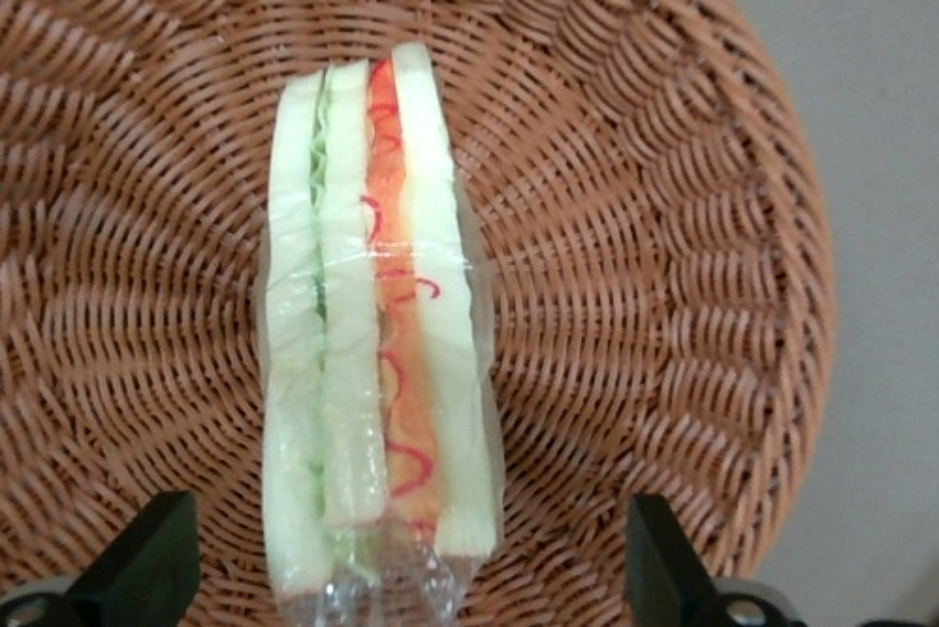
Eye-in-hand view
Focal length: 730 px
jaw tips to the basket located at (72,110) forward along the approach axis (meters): 0.089
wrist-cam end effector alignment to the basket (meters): left: 0.117; up: 0.091
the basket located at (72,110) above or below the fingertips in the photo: above
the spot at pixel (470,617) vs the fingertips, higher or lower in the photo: lower
